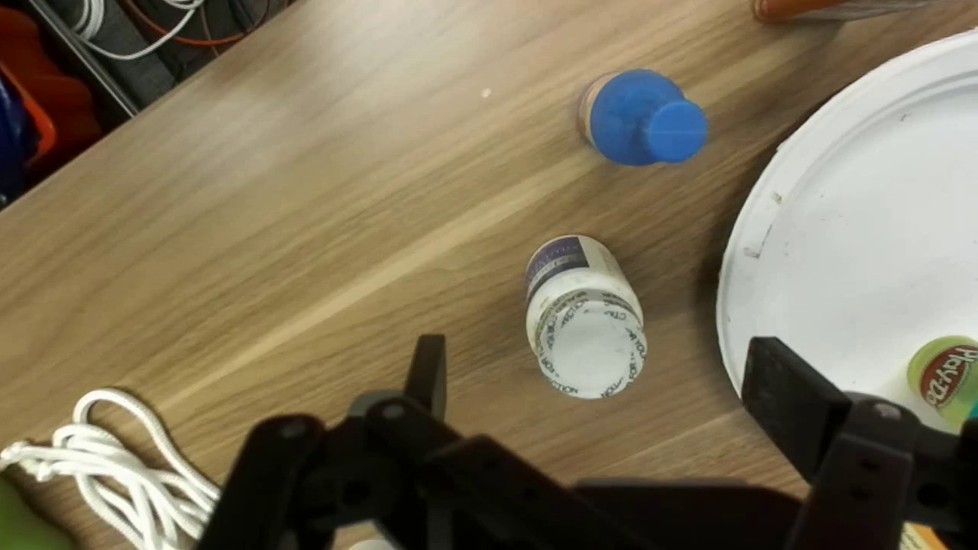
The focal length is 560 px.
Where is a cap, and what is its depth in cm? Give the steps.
Position in the image: (589, 333)
Edge pixels: (591, 290), (591, 398)
Apparent span = 398 − 290 = 108 px
Physical span ≈ 4.1 cm
Distance from the camera = focal length × physical span / apparent span = 560 × 4.1 / 108 = 21.3 cm
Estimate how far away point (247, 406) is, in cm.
31.5
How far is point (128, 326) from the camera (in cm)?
30.2
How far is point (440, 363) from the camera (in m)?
0.139
